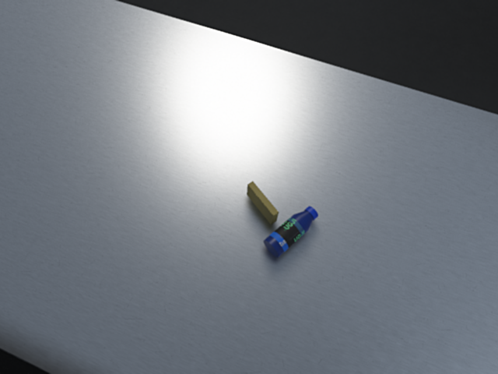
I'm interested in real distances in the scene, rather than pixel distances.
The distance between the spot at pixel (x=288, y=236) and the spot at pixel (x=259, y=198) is 100 millimeters.
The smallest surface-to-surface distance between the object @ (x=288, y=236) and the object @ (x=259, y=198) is 18 millimeters.
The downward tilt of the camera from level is 64°.
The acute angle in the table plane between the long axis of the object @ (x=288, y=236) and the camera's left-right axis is 42°.
